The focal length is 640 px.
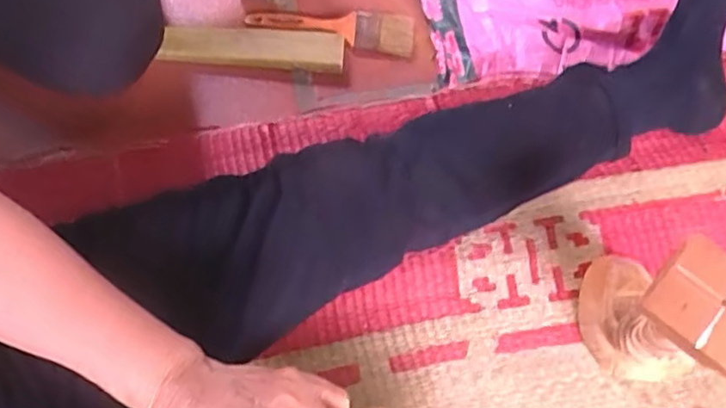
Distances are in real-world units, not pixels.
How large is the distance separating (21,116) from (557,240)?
0.531 meters

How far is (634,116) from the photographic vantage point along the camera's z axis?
62.3 cm

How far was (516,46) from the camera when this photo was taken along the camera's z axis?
686mm

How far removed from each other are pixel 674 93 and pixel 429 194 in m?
0.267

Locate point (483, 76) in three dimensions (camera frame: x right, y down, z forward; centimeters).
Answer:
(12.5, -13.3, 67.4)

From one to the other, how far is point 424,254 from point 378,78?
19.5 centimetres

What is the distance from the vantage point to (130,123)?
0.623 m

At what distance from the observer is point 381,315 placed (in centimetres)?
58.4

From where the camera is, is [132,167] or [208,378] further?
[132,167]

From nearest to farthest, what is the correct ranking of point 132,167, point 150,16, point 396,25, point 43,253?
point 43,253, point 150,16, point 132,167, point 396,25

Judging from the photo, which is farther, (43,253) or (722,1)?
(722,1)

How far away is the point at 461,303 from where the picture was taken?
59.2 centimetres

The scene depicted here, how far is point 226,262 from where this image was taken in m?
0.487

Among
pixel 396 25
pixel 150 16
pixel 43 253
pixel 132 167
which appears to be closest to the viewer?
pixel 43 253

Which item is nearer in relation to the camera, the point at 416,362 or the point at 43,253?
the point at 43,253

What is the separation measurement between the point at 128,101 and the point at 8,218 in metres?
0.264

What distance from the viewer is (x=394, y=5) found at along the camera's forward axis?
0.700 metres

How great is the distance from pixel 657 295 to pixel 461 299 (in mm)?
193

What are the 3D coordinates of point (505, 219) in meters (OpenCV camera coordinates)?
(0.136, 0.015, 0.619)

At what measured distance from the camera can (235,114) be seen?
0.646m

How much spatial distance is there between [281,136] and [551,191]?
10.57 inches

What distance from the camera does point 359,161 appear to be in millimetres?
509

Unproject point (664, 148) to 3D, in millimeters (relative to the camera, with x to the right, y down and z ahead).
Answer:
(304, -56, 661)
